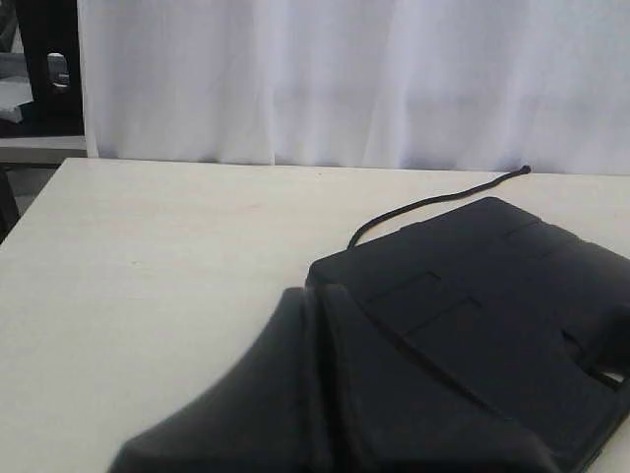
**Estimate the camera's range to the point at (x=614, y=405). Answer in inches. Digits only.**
11.2

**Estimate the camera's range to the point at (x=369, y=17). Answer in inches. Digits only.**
23.0

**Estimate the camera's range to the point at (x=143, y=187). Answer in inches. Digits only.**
23.1

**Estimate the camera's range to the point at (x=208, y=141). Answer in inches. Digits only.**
25.4

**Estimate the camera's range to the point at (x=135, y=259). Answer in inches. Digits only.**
18.1

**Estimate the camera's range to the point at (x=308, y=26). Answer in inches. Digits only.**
22.9

